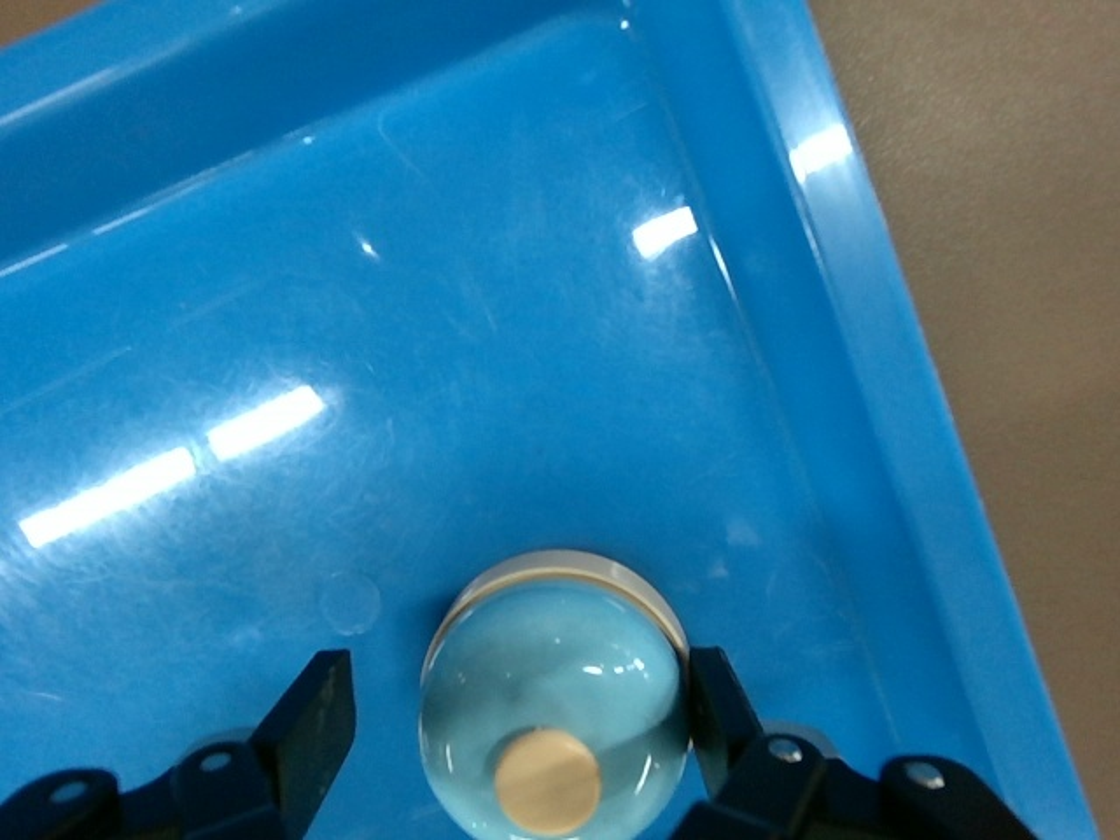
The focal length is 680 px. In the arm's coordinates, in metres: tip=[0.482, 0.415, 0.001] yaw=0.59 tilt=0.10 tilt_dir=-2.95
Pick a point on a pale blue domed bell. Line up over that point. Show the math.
Pale blue domed bell: at (550, 690)
Where the gripper would land: (519, 669)
Error right in the picture ≈ 0.011 m
Error up in the picture ≈ 0.009 m (as if seen from straight overhead; perspective puts the point's pixel below the landing spot)
Picture right, in the arm's axes = (cos(yaw), sin(yaw)) = (cos(0.59), sin(0.59)) = (0.831, 0.556)
Picture up, in the arm's axes = (-sin(yaw), cos(yaw)) = (-0.556, 0.831)
Move = error right · picture right + error up · picture up = 0.011 · (0.831, 0.556) + 0.009 · (-0.556, 0.831) = (0.004, 0.014) m
Target = tip + move = (0.482, 0.415) + (0.004, 0.014) = (0.486, 0.429) m
Distance to move = √(0.004² + 0.014²) = 0.015 m
Already lined up (within 0.02 m)? 0.015 < 0.02, so yes
